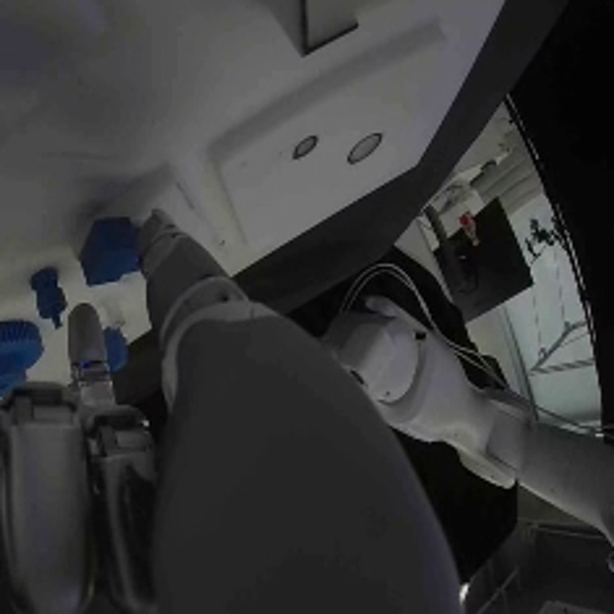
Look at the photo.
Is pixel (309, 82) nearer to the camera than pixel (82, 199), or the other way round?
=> pixel (82, 199)
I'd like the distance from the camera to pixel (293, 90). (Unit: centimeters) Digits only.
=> 13.5
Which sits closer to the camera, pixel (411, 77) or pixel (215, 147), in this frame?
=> pixel (215, 147)
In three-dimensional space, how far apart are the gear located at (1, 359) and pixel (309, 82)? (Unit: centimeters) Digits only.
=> 17.9
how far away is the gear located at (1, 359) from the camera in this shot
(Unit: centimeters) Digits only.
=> 12.7
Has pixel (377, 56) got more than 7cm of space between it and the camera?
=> yes
